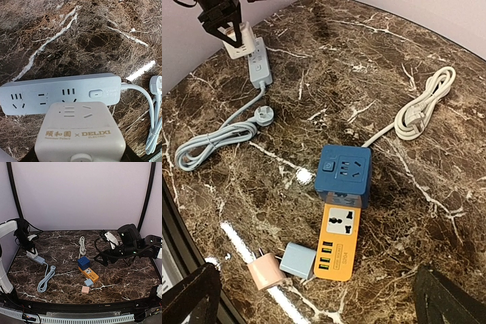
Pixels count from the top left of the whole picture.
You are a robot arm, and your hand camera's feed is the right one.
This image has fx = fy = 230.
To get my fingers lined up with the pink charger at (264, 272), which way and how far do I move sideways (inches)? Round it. Left: 3 inches
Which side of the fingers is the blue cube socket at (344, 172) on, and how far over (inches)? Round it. Right: 1 inch
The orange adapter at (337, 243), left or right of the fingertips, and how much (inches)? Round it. Right: 1 inch
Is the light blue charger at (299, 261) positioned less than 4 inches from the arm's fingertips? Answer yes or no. No
